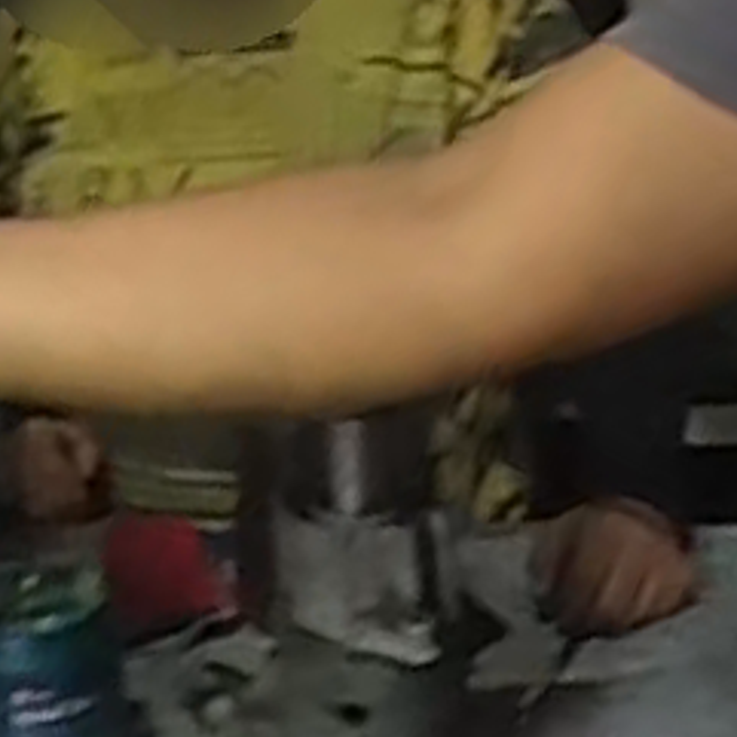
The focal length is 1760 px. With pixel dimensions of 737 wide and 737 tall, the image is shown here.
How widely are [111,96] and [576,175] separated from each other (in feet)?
2.050

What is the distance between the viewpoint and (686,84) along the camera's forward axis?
2.190ft

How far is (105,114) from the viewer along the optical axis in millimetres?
1243

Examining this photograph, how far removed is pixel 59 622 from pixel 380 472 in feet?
0.716

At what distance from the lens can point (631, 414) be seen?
5.681 feet

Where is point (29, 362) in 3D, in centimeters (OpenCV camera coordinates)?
(-13.6, -0.2, 69.6)

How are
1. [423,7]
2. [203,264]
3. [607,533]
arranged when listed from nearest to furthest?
[203,264], [607,533], [423,7]

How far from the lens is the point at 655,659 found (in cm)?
103.8

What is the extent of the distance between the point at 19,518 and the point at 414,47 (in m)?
0.439

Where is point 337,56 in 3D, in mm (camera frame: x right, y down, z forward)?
(-22, -216, 1225)

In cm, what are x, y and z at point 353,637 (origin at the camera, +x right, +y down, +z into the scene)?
(-0.7, 12.7, 82.7)

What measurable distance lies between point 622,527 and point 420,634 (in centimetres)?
32.8

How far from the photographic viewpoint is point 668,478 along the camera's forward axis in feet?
5.933

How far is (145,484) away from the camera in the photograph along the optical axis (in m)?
1.277

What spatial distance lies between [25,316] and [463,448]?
661 mm

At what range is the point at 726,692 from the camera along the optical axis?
40.30 inches

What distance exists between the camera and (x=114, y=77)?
125.0 cm

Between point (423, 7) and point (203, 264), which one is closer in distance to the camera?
point (203, 264)

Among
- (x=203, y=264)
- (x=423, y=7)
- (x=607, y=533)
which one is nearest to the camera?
(x=203, y=264)

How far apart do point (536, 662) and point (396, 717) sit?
0.259 metres

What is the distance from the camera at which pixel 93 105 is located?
4.091ft

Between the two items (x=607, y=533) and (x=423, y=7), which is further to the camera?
(x=423, y=7)
